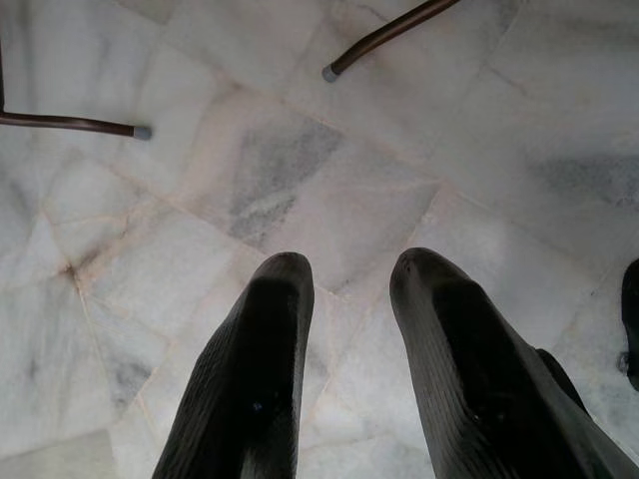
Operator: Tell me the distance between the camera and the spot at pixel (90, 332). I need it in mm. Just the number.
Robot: 819
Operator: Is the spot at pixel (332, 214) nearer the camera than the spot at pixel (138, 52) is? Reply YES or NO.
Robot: YES
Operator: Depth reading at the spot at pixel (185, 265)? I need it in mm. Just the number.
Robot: 770
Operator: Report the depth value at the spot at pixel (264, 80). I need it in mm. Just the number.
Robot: 749
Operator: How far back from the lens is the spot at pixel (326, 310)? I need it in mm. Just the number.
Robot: 700
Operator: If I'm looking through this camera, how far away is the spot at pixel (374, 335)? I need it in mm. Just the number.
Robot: 681
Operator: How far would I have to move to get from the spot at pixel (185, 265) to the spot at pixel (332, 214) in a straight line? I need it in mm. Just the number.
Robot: 300
